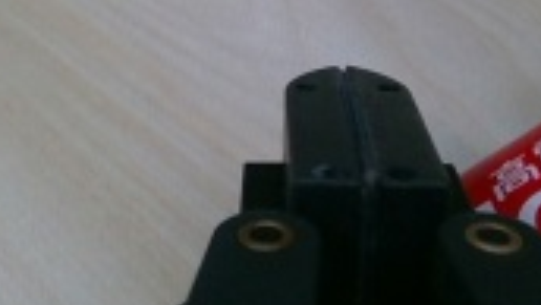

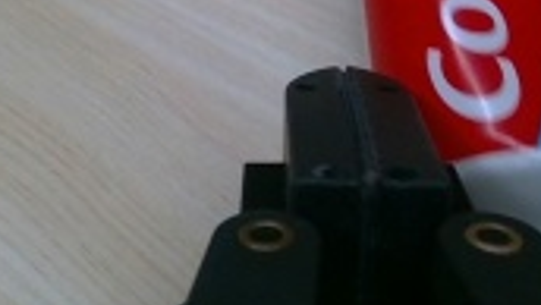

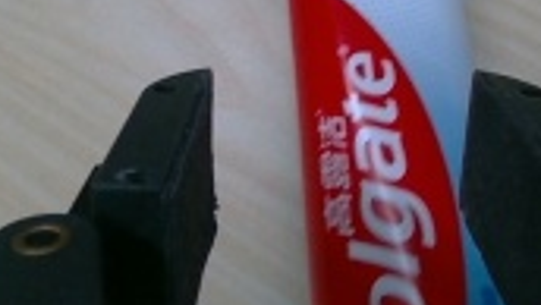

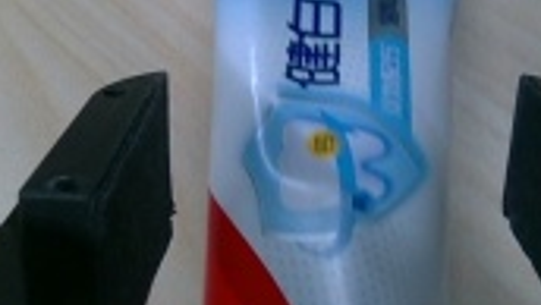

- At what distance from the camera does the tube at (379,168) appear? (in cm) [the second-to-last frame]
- 13.8 centimeters
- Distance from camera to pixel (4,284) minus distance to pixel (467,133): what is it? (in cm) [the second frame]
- 3.7 centimeters
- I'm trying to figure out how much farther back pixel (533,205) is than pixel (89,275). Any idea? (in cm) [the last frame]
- 2.2 centimeters
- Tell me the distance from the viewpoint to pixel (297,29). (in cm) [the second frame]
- 14.4 centimeters
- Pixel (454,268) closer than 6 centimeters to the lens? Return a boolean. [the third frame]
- False
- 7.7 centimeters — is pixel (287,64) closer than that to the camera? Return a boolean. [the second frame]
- False
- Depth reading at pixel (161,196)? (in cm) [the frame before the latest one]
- 7.1 centimeters
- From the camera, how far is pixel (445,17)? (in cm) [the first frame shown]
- 15.2 centimeters
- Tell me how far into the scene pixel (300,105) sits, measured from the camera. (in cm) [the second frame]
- 9.2 centimeters
